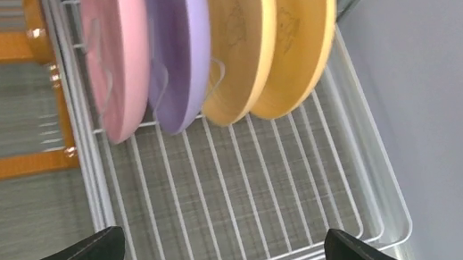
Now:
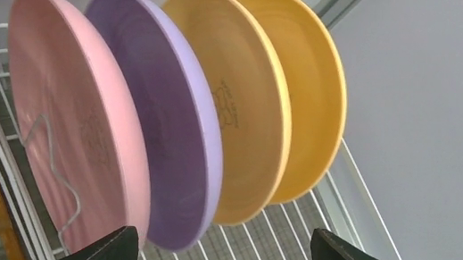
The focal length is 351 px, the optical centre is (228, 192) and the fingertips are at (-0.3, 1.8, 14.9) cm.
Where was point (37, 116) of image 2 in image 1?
[93, 20]
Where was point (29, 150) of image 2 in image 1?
[88, 56]
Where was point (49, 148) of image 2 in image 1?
[98, 45]
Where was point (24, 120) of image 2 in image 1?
[86, 27]
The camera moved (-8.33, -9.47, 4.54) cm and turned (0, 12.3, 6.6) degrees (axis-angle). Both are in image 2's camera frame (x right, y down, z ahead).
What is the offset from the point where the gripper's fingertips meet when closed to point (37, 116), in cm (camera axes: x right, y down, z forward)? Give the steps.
In image 1: (93, 20)
Lens distortion: small
With the camera's turn undone = (93, 20) rotated by (0, -12.3, -6.6) degrees = (-25, 22)
Disparity in y = 22 - 116 = -94 px
Pixels from centre = 22 - 192 = -170 px
Depth = (focal length * move down - pixels from centre * move ahead) / disparity = (351 * (-9.47) - (-170) * 4.54) / (-94) = (-3323.97 - (-771.8)) / (-94) = -2552.17 / (-94) = 27.2 cm
Right of the camera ≈ -15.1 cm
Down from the camera ≈ -5.9 cm
Offset = (right, down, depth) - fingertips = (-15.1, -5.9, 27.2) - (-0.3, 1.8, 14.9) = (-14.8, -7.7, 12.3) cm
Between the fingers? no
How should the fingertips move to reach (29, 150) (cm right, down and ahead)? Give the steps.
In image 1: (88, 56)
Lens distortion: small
With the camera's turn undone = (88, 56) rotated by (0, -12.3, -6.6) degrees = (-27, 63)
Disparity in y = 63 - 150 = -87 px
Pixels from centre = 63 - 192 = -129 px
Depth = (focal length * move down - pixels from centre * move ahead) / disparity = (351 * (-9.47) - (-129) * 4.54) / (-87) = (-3323.97 - (-585.66)) / (-87) = -2738.31 / (-87) = 31.5 cm
Right of the camera ≈ -18.1 cm
Down from the camera ≈ -3.8 cm
Offset = (right, down, depth) - fingertips = (-18.1, -3.8, 31.5) - (-0.3, 1.8, 14.9) = (-17.8, -5.6, 16.6) cm
Between the fingers? no
